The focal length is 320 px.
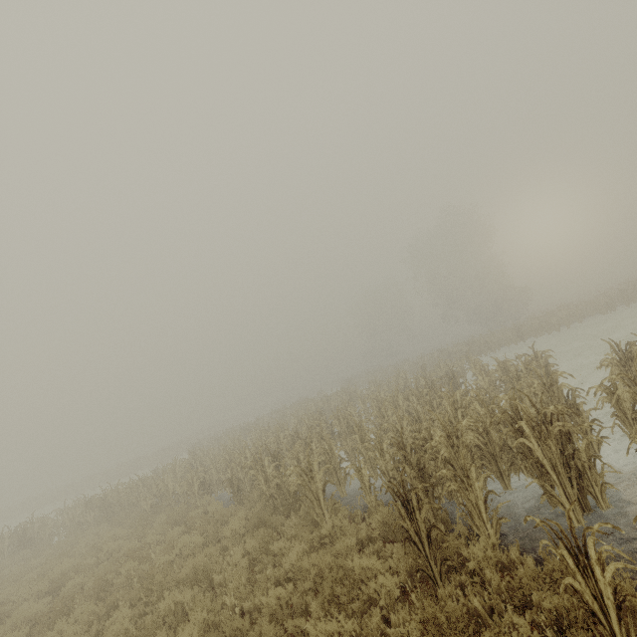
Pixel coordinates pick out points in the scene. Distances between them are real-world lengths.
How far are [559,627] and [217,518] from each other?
31.0 ft

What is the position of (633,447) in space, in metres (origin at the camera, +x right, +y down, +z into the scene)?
(6.65, 2.72, 6.73)

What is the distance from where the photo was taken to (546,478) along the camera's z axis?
5.70m

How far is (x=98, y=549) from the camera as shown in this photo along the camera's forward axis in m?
11.8

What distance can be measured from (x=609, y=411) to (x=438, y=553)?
7809mm

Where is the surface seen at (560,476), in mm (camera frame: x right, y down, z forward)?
(3867, 2517, 5082)

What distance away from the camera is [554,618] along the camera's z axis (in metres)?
3.53

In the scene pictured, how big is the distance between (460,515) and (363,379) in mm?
33357

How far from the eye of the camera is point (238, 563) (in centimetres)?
684

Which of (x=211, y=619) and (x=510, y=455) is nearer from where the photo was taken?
(x=211, y=619)

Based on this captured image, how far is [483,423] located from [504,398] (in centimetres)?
93

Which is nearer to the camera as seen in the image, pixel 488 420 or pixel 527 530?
pixel 527 530

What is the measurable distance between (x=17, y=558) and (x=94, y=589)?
11.4m

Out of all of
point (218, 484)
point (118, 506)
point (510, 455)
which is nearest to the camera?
point (510, 455)

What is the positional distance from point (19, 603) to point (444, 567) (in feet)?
40.8

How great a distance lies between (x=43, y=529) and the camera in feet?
54.5

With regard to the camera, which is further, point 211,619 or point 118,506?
point 118,506

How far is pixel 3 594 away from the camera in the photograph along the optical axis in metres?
9.97

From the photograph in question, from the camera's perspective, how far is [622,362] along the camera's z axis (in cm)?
789

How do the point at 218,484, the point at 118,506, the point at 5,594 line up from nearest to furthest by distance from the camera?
the point at 5,594 < the point at 218,484 < the point at 118,506

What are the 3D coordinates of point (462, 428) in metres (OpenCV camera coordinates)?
(2.79, 2.14, 6.18)
